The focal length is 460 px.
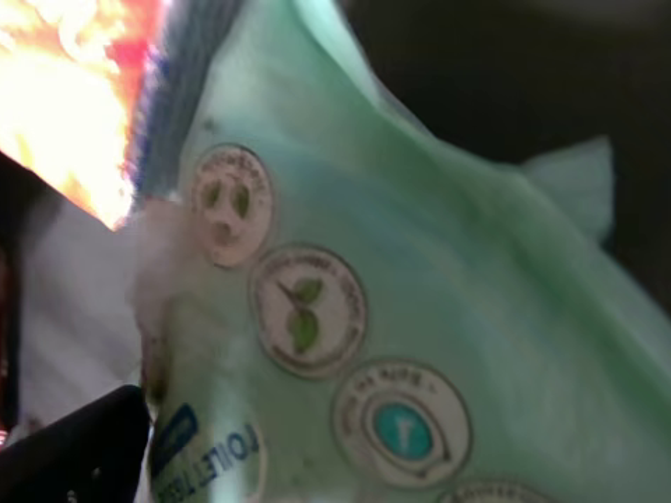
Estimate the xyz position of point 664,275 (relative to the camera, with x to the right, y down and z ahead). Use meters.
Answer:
(0.057, 0.004, 0.075)

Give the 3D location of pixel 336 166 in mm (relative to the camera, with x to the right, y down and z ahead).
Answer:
(0, -14, 75)

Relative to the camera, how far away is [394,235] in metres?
0.073

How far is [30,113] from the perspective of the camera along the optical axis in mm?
66

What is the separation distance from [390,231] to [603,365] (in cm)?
4.2

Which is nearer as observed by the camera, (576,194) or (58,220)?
(576,194)

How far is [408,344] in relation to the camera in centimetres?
7.1

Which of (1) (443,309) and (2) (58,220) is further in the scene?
(2) (58,220)

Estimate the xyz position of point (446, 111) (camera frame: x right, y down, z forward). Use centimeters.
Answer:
(1.9, -2.3, 7.5)

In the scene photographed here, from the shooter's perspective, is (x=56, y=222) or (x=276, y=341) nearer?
(x=276, y=341)

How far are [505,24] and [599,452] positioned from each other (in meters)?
0.069

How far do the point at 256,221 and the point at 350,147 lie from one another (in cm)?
2.0

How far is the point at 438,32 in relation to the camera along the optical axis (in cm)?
7.0

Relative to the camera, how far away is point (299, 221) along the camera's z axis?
0.074m

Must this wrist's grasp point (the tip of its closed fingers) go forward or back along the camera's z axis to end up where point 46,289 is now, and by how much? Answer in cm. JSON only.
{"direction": "forward", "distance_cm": 2.8}

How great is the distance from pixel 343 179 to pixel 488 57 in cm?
3.0

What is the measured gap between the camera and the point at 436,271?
0.237 feet

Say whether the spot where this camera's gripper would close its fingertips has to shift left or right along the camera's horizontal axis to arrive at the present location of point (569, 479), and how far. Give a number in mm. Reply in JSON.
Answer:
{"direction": "right", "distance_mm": 35}

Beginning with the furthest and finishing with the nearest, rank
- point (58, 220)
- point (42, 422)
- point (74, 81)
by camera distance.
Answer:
point (42, 422), point (58, 220), point (74, 81)

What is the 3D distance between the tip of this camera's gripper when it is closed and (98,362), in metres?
0.079

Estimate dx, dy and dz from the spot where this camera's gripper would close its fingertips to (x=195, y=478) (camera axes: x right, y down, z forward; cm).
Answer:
(-2.8, 0.7, -1.3)

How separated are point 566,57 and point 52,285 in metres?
0.128

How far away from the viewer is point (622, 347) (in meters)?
0.075

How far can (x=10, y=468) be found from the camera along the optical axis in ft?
0.212

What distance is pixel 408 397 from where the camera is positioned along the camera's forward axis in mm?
70

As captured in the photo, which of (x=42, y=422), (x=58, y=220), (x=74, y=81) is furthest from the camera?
(x=42, y=422)
